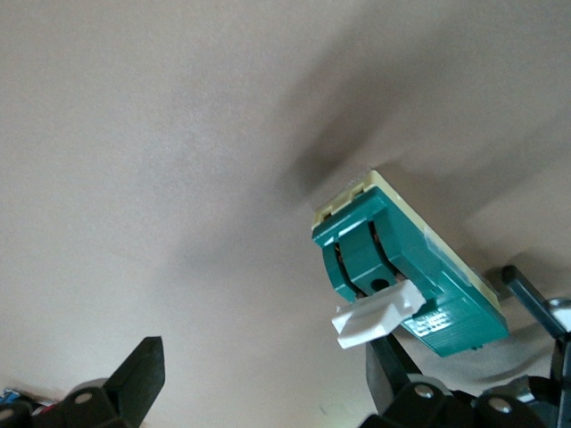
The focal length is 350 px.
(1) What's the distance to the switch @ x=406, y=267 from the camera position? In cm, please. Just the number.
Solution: 15.4
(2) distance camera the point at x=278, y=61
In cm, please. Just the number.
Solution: 15.8
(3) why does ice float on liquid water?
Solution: ice is less dense than liquid water because water expands as it freezes.
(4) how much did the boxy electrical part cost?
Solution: can't tell, a photo doesn't show what it cost.
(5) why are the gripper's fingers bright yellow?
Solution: they aren't yellow, the gripper's fingers are black.
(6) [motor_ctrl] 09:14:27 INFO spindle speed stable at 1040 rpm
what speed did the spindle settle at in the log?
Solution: 1040 rpm
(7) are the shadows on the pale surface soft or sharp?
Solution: mostly soft and blurry
